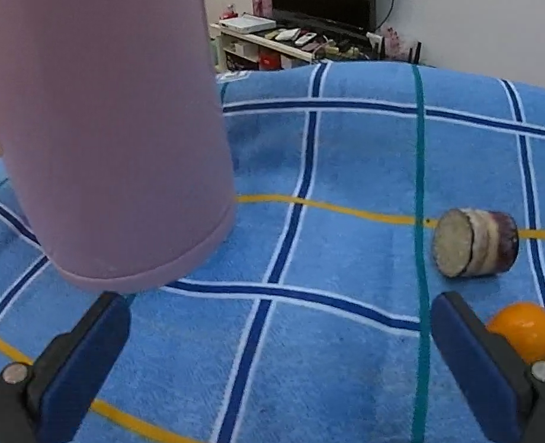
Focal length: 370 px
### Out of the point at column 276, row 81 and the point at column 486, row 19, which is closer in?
point at column 276, row 81

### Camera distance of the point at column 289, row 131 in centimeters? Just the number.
25.7

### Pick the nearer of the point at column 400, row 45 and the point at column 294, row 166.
point at column 294, row 166

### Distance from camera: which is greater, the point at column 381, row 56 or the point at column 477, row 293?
point at column 381, row 56

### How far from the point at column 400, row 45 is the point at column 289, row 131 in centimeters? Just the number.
137.5

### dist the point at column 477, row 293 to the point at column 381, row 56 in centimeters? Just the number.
142.4

